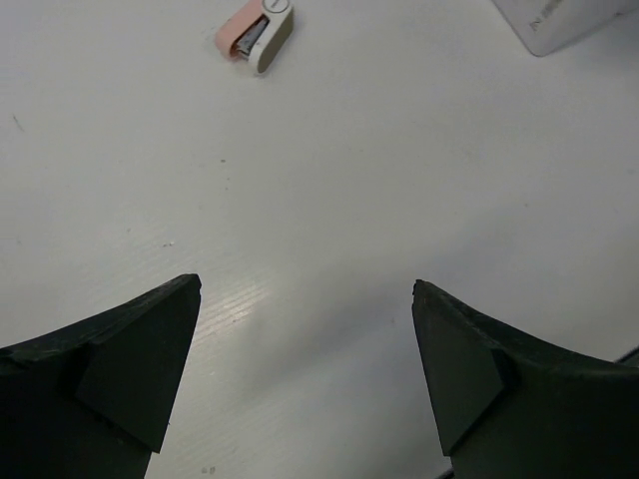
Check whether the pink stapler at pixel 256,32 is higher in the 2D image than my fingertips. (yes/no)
Yes
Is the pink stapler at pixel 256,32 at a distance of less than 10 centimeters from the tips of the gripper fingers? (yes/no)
No
